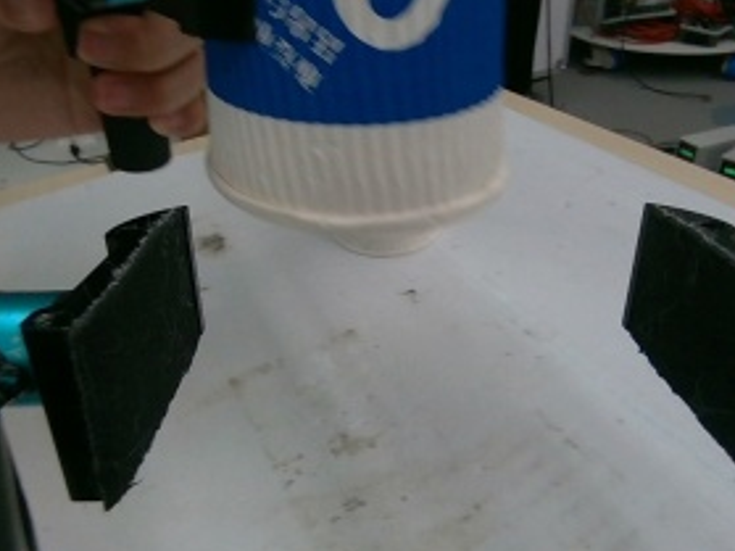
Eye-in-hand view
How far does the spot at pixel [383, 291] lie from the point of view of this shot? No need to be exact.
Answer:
36 cm
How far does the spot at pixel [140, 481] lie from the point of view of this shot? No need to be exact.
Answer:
26 cm
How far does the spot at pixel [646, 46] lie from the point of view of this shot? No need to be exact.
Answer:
249 cm
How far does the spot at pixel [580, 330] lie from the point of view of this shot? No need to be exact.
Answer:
32 cm
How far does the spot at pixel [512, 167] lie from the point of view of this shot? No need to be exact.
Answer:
48 cm
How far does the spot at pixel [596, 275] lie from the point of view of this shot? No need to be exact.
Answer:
35 cm
